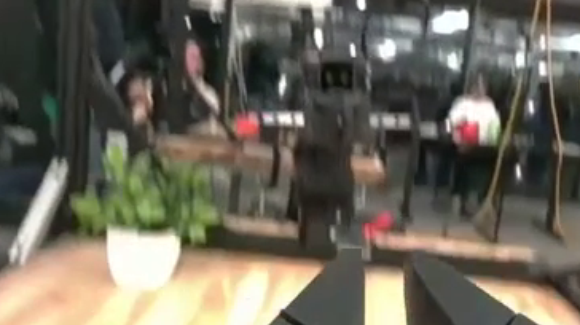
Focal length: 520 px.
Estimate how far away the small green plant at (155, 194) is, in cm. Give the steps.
True span ~ 13.6 cm
Opposite edges: (89, 189), (211, 200)
Apparent span = sqrt((211 - 89)**2 + (200 - 189)**2) = 122 px
Depth = focal length * true span / apparent span = 520 * 13.6 / 122 = 58.0 cm
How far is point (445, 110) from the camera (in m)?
4.515
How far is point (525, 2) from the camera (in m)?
4.371
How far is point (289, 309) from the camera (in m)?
0.076
